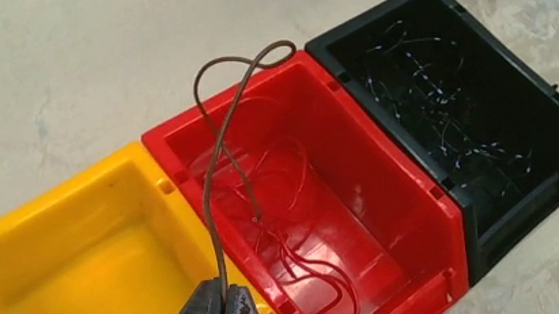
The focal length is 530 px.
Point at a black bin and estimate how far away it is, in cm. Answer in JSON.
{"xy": [482, 123], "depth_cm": 37.5}
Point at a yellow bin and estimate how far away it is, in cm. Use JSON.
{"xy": [64, 286], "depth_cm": 32.7}
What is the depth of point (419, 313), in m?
0.310
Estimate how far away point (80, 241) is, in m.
0.317
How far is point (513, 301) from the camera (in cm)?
36.3
